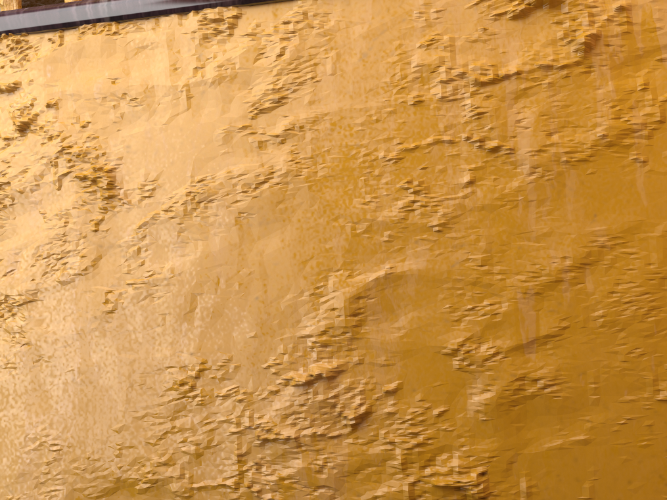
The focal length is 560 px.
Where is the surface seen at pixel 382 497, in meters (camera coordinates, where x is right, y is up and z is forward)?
(0.09, -0.43, 0.95)

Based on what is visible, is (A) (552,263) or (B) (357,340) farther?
(B) (357,340)

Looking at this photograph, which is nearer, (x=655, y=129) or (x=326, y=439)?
(x=655, y=129)

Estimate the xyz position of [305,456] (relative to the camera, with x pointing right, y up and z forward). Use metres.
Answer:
(-0.04, -0.36, 1.00)

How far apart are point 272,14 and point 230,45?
0.09m

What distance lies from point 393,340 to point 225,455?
1.20 ft

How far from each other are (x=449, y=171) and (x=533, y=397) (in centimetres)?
42

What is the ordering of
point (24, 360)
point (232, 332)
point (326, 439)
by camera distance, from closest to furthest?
point (326, 439), point (232, 332), point (24, 360)

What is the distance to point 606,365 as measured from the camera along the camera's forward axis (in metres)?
0.85

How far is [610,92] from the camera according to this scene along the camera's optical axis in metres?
0.89

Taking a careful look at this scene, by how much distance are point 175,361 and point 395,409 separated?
1.36 ft

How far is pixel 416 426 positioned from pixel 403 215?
0.37 meters

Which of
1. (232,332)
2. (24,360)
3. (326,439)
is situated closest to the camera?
(326,439)

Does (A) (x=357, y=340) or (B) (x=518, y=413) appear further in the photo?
(A) (x=357, y=340)

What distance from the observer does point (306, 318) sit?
103 cm

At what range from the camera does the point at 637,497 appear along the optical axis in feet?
2.68

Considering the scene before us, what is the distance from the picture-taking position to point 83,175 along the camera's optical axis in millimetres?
1179

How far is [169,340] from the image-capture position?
43.5 inches

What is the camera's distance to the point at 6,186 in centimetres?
123

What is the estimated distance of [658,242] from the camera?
33.2 inches

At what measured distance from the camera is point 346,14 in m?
1.06

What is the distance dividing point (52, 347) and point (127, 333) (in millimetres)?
146

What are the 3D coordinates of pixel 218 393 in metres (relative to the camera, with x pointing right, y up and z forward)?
(-0.20, -0.26, 1.06)
